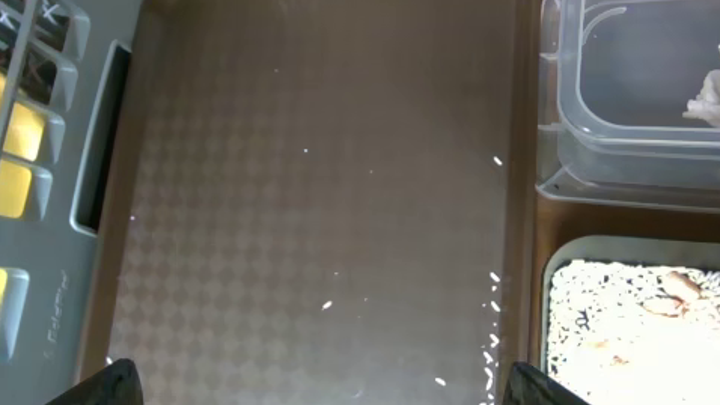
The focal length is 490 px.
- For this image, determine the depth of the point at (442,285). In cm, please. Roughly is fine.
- 30 cm
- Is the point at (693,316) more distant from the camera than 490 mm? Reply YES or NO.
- NO
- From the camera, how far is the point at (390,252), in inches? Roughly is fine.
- 12 in
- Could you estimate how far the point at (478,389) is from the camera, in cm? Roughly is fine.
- 28 cm
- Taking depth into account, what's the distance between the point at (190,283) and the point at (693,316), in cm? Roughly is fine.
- 30 cm
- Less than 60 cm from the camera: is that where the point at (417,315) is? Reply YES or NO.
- YES
